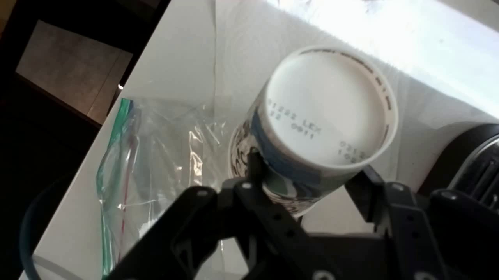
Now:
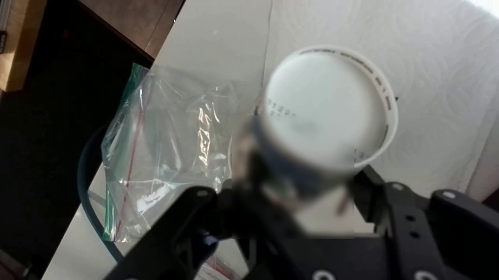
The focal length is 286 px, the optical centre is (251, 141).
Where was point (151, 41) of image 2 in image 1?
[94, 106]
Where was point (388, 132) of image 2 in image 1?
moved
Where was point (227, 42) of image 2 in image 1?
[179, 91]
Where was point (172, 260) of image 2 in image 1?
on the gripper
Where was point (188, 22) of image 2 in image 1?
[143, 76]
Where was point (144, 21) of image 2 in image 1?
[86, 87]
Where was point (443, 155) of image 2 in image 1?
hidden
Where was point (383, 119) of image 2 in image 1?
moved
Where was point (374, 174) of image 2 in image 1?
on the gripper
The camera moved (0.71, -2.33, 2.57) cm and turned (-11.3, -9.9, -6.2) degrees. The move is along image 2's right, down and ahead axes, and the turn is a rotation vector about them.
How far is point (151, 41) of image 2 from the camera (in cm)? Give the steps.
Same point in image 1: (94, 106)
Lens distortion: small
Corrected for the turn = (94, 106) rotated by (11.3, 9.9, 6.2) degrees = (155, 37)
Disparity in x = 155 - 151 = 4 px, too small to triangulate
Depth: about 116.7 cm
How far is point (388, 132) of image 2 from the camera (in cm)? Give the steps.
Same point in image 1: it moved, so can't triangulate
Depth: about 12.3 cm
